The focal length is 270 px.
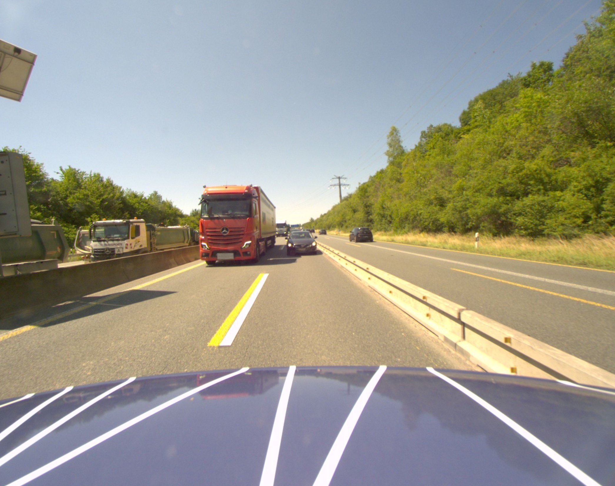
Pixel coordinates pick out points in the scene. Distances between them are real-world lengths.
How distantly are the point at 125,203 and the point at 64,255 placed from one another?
2024 inches

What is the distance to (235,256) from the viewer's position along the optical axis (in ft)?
38.7

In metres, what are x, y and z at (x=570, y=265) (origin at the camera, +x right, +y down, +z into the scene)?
(9.24, 0.78, 10.05)

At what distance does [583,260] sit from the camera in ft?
31.9

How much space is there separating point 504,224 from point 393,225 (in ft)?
56.1

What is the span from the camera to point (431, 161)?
3419 cm

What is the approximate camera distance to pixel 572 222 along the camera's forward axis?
13.1 metres

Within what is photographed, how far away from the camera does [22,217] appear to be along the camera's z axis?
245 inches

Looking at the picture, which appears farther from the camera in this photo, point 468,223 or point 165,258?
point 468,223

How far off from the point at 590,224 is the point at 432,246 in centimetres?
786

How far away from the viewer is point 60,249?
33.0ft

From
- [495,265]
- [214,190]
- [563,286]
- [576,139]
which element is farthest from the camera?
[576,139]

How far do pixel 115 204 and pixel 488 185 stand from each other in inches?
2193

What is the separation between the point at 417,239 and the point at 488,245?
7815 millimetres

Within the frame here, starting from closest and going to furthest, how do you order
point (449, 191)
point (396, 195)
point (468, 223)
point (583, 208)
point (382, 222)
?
point (583, 208) < point (468, 223) < point (449, 191) < point (382, 222) < point (396, 195)

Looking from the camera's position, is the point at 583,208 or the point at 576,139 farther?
the point at 576,139

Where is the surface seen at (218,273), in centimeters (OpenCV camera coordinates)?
(-367, 122, 1070)

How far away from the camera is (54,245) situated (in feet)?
32.0

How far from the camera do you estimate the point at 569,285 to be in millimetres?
7214

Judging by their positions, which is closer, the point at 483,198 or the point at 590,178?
the point at 590,178

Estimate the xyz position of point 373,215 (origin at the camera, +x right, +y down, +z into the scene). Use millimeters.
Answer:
(10497, -4470, 44076)

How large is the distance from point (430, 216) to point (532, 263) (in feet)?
44.9

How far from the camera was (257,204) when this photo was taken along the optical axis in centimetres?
1352
